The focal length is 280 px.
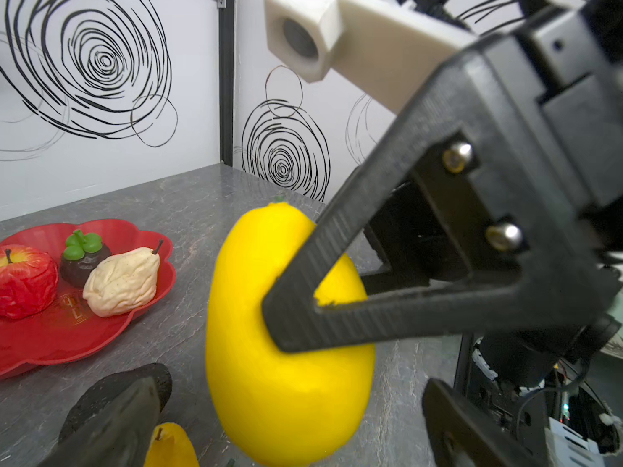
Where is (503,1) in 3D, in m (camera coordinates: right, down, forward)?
(0.305, -0.348, 0.474)

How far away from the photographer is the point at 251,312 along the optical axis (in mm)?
81

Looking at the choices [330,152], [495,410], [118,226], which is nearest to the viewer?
[495,410]

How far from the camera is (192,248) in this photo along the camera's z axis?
468 mm

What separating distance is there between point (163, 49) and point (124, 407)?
77.5 centimetres

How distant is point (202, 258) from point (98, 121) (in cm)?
40.1

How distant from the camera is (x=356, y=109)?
2.121 feet

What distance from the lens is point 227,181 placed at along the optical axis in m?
0.729

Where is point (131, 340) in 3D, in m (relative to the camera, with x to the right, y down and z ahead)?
(-0.207, 0.114, 0.309)

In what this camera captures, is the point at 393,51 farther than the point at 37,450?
No

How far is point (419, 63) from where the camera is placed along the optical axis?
110 millimetres

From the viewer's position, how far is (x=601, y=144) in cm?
7.2

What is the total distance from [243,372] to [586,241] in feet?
0.295

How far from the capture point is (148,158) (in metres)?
0.684

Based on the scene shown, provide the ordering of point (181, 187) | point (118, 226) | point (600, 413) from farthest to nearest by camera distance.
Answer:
point (181, 187) → point (118, 226) → point (600, 413)

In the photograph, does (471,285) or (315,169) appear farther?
(315,169)

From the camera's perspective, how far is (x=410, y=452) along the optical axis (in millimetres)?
268

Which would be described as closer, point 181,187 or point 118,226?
point 118,226

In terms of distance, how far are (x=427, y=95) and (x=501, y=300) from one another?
5.0 cm

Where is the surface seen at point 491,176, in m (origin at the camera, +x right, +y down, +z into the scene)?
(0.042, -0.013, 0.070)

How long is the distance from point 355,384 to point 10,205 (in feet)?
2.321

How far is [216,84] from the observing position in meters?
0.781

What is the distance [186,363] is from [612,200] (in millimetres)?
337
